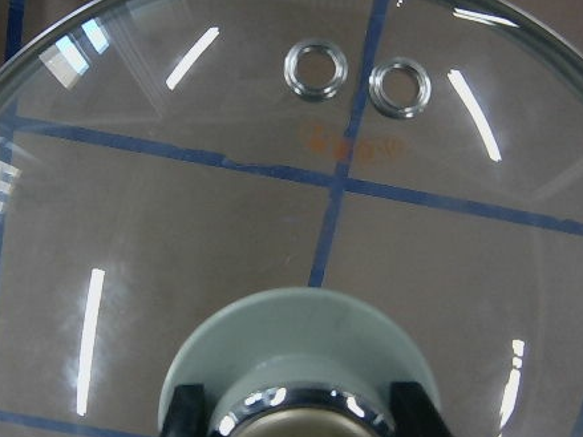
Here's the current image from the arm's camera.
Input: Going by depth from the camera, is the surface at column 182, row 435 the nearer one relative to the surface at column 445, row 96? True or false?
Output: True
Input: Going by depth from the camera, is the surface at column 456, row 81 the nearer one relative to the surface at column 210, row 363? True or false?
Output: False
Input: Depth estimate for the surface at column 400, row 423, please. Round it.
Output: 0.14 meters
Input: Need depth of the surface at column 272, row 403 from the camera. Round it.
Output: 0.13 meters
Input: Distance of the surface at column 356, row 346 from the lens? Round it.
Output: 0.13 meters
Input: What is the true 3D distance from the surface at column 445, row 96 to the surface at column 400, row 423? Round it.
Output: 0.14 meters
